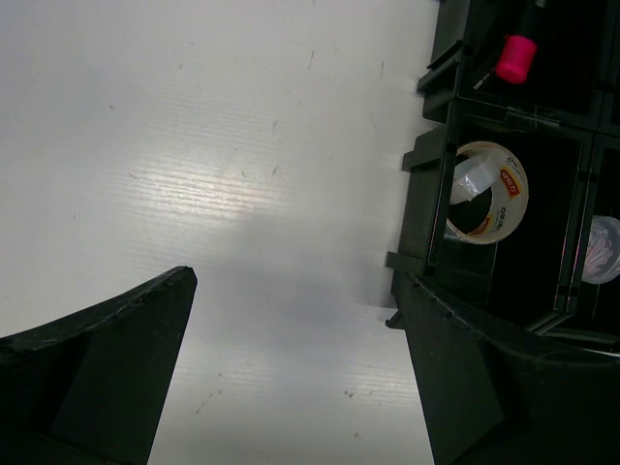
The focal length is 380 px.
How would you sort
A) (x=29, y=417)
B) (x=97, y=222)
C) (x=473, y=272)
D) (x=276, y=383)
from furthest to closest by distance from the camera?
1. (x=473, y=272)
2. (x=276, y=383)
3. (x=97, y=222)
4. (x=29, y=417)

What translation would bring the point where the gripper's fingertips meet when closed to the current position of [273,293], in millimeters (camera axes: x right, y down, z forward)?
(-26, 33, 183)

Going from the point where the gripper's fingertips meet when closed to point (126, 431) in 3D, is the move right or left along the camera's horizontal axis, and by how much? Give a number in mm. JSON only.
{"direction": "left", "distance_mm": 42}

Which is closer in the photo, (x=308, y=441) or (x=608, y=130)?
(x=608, y=130)

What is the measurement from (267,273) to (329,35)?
216 mm

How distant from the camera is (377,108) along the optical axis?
341 mm

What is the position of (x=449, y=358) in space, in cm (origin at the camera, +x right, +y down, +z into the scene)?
(3.6, 3.2, 9.7)

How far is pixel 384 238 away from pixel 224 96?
0.186m

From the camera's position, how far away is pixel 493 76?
342mm

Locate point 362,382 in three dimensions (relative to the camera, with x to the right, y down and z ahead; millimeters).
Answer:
(49, 134, 349)

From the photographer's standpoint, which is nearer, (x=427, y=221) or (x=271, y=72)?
(x=427, y=221)

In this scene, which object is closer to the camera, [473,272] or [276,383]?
[276,383]

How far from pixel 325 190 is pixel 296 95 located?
0.282ft

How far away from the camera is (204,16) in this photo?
31.5cm

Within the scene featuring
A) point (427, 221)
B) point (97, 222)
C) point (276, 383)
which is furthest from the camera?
point (276, 383)

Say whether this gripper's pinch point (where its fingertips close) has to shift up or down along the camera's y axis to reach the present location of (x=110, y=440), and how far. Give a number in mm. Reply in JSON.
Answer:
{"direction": "down", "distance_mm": 33}

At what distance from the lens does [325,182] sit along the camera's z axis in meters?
0.336

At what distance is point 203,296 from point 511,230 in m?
0.264

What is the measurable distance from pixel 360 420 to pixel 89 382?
1.038 feet

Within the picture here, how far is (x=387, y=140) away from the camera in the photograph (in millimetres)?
344

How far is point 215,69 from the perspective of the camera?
0.318m

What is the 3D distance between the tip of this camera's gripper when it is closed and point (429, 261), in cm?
15.2

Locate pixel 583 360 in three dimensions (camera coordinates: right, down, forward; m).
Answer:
(0.045, 0.020, 0.062)

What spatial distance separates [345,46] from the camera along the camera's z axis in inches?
13.17

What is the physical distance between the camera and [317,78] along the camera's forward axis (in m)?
0.332

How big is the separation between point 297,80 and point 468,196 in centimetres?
17.3

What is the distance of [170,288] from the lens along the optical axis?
127 mm
